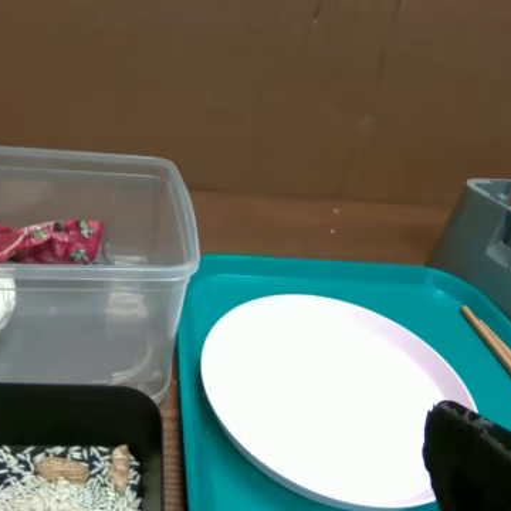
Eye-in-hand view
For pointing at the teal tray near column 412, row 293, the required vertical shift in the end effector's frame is down.
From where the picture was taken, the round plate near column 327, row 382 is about 332 mm away.
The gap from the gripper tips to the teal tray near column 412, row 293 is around 423 mm.
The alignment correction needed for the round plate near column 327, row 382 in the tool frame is 87 mm right and 155 mm down.
